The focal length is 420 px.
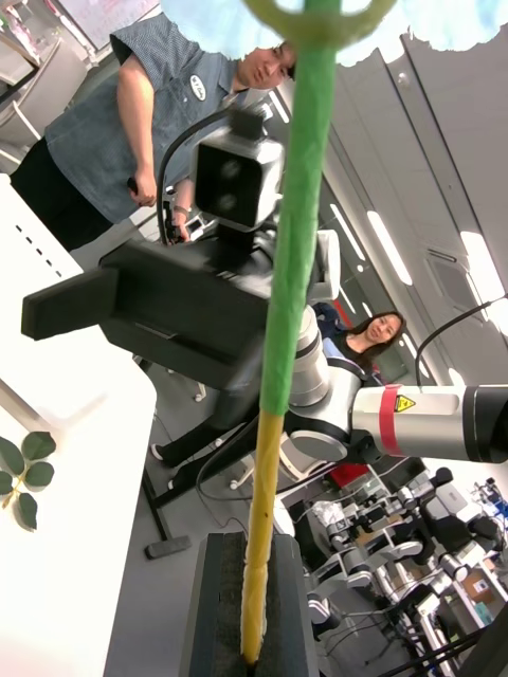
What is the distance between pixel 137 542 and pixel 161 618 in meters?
0.323

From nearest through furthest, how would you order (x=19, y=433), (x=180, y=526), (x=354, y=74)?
(x=19, y=433) < (x=180, y=526) < (x=354, y=74)

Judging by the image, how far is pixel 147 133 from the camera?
3.755 ft

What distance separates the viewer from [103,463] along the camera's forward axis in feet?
2.253

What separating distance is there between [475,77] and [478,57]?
12.8 centimetres

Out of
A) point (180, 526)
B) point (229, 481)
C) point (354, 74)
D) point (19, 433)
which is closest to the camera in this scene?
point (19, 433)

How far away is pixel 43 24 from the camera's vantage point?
3097 mm

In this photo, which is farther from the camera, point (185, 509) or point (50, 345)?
point (185, 509)

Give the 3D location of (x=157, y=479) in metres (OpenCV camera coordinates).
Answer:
(-0.523, 0.782, 2.290)

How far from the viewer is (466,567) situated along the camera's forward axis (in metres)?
2.081

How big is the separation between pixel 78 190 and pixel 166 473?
1.694 m

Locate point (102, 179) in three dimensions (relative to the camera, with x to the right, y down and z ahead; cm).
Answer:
(-44.9, -47.9, 123.8)

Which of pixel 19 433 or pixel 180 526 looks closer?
pixel 19 433

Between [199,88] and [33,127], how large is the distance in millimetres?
864

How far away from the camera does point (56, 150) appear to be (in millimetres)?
1195

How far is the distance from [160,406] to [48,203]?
1946mm

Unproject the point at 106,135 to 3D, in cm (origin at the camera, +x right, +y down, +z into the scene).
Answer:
(-41.5, -58.0, 117.5)

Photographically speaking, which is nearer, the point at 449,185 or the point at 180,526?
the point at 180,526

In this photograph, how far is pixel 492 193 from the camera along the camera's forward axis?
122.53 inches

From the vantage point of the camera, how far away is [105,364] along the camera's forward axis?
725mm

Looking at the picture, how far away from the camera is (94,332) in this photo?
815 mm

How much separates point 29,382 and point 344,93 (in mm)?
4895

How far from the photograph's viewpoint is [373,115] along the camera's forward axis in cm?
414.0
